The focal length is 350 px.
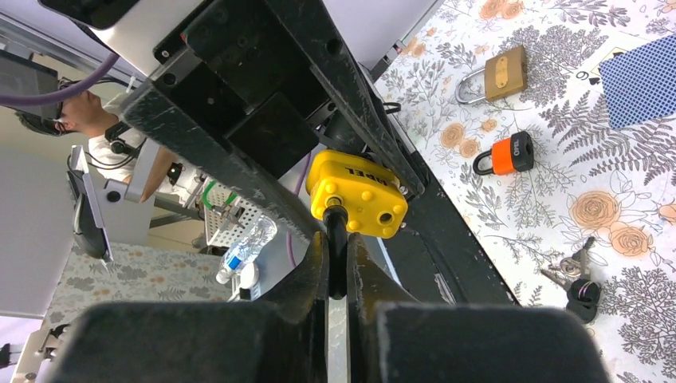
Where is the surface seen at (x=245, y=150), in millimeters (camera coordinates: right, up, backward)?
(-50, 24, -181)

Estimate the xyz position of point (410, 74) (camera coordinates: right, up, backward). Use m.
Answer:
(0.125, 0.220, -0.626)

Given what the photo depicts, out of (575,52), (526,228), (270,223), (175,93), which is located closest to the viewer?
(175,93)

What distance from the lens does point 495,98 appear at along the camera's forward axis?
1.510 ft

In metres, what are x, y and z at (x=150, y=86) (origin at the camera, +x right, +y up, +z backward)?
(-0.081, 0.046, -0.145)

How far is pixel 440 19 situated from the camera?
614 millimetres

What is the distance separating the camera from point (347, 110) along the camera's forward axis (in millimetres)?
163

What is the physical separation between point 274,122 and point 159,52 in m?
0.060

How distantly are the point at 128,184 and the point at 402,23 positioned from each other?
666mm

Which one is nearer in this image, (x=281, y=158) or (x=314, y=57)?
(x=314, y=57)

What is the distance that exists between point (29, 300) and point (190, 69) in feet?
7.188

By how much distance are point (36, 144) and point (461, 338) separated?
9.709 ft

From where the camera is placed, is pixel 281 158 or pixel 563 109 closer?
pixel 281 158

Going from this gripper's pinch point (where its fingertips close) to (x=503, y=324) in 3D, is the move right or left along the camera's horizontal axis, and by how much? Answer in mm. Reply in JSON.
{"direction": "right", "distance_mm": 16}

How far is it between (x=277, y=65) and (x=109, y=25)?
2.75 inches

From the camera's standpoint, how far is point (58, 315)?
167.0 cm

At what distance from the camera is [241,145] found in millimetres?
179

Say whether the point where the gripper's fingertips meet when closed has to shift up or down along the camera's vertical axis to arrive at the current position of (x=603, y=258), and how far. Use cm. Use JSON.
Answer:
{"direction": "down", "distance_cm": 4.1}

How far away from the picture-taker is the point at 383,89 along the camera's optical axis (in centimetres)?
67.6

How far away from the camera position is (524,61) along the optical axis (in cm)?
44.3

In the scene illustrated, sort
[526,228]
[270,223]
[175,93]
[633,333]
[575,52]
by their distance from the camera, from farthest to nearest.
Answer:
[270,223]
[575,52]
[526,228]
[633,333]
[175,93]

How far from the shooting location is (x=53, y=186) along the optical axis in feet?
7.076

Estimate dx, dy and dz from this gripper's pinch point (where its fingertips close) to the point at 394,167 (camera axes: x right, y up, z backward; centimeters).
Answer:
(2.6, 3.2, -1.8)

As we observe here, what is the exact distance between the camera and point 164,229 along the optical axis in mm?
2951

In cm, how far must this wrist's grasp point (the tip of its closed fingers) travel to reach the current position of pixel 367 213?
2.3

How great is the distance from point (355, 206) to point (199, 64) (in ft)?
0.321

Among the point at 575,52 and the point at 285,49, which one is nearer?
the point at 285,49
